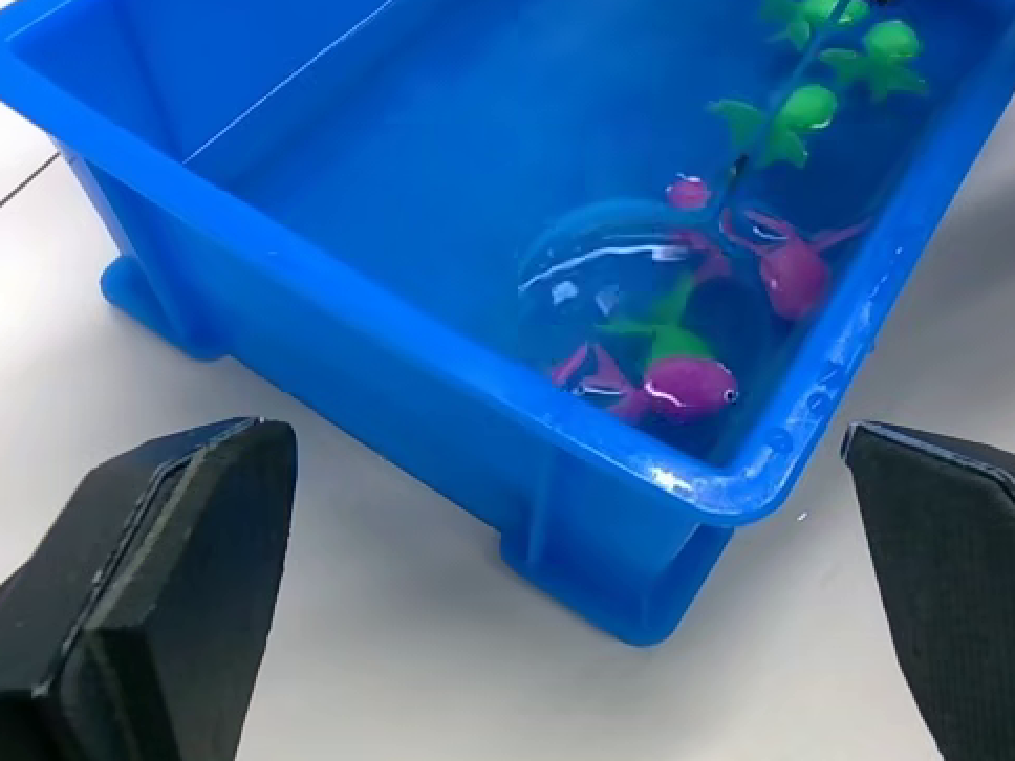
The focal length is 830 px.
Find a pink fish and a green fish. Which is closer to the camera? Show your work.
Pink fish: pixel (795, 273), depth ≈ 22.1 cm
Green fish: pixel (892, 42), depth ≈ 25.3 cm
Comparison: 22.1 < 25.3
Closer to the camera: pink fish
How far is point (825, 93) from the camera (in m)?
0.248
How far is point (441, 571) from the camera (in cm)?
21.2
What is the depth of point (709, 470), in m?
0.137
